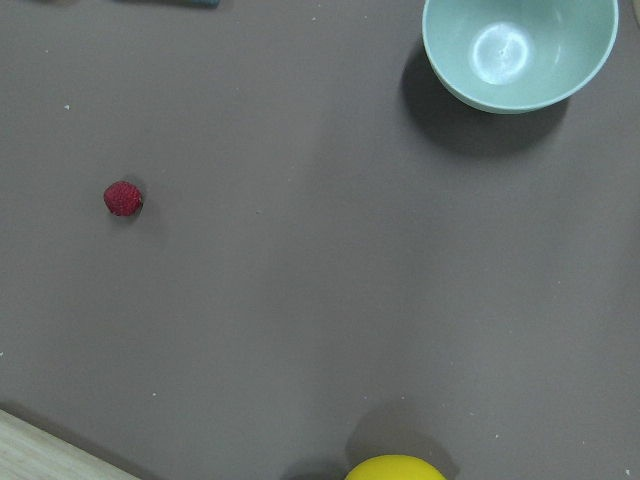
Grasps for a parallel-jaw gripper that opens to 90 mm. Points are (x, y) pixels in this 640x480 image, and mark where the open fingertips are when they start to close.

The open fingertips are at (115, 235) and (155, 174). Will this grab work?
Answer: Yes

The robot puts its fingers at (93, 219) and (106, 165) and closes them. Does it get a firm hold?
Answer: No

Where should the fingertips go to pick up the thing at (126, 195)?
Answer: [[122, 227], [137, 173]]

